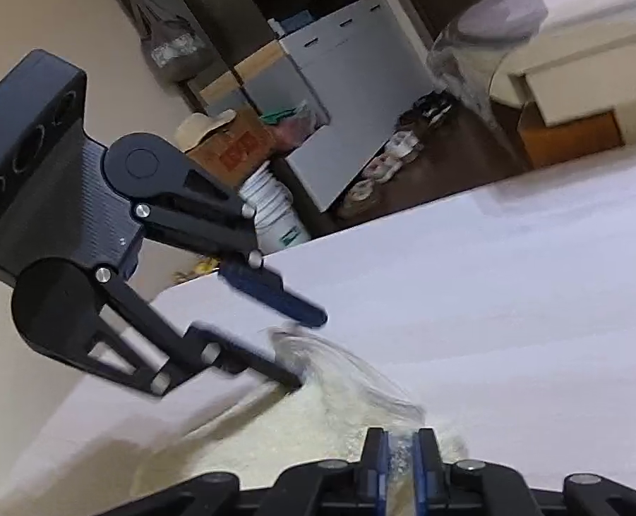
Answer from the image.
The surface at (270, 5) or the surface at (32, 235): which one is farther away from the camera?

The surface at (270, 5).

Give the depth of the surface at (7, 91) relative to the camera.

0.15 m.

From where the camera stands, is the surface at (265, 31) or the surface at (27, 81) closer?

The surface at (27, 81).

